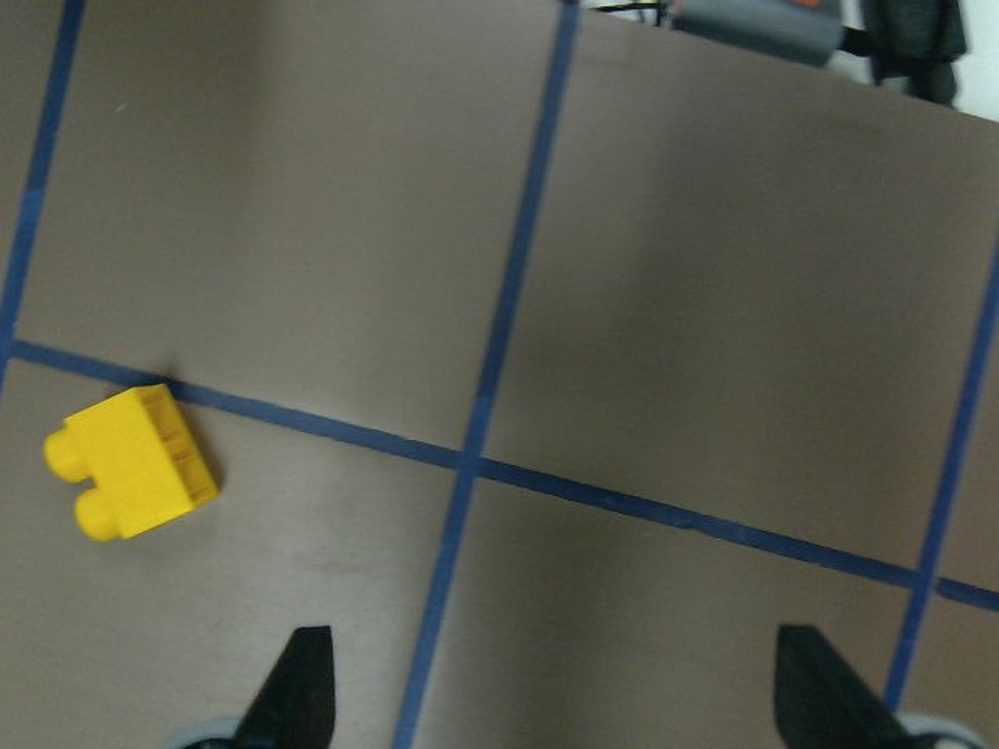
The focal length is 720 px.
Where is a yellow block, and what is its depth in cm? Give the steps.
Pixel: (130, 443)
Edge pixels: (97, 405), (157, 525)
Apparent size = sqrt((157 - 97)^2 + (525 - 405)^2) = 134 px
True size: about 6.5 cm
Depth = focal length * true size / apparent size = 720 * 6.5 / 134 = 34.9 cm
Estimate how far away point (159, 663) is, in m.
0.383
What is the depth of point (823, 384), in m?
0.389
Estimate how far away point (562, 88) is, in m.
0.384
